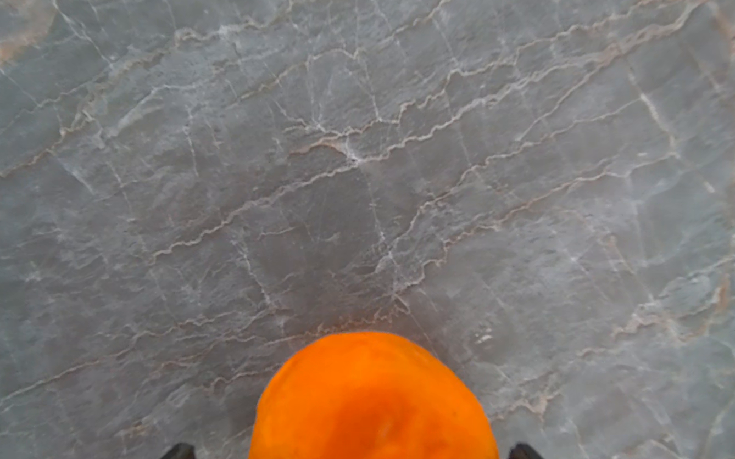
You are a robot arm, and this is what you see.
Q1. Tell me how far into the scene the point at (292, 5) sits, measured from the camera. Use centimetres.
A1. 12.5 centimetres

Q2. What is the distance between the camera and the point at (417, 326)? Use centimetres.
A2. 11.5 centimetres

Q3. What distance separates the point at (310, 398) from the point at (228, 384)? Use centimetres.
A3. 4.5 centimetres

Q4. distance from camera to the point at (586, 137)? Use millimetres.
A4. 127 millimetres

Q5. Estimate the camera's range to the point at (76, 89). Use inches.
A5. 4.6 inches

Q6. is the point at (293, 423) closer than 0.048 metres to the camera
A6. No

